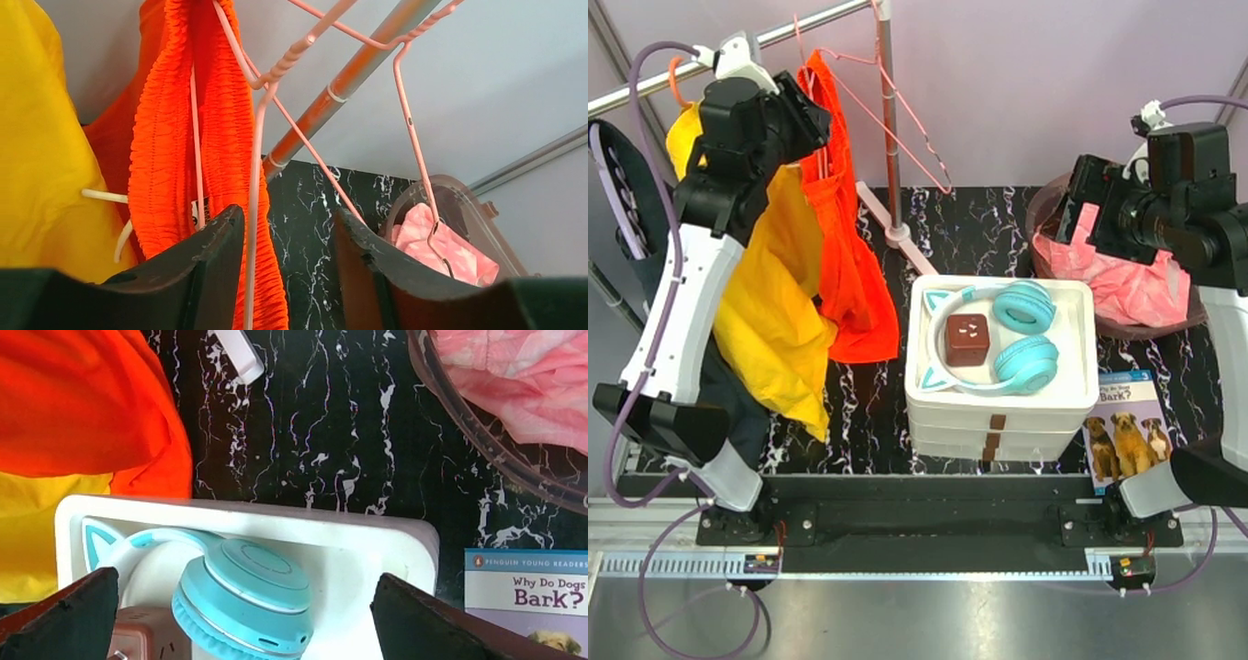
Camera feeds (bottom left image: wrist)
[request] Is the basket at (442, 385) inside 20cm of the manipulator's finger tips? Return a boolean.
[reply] False
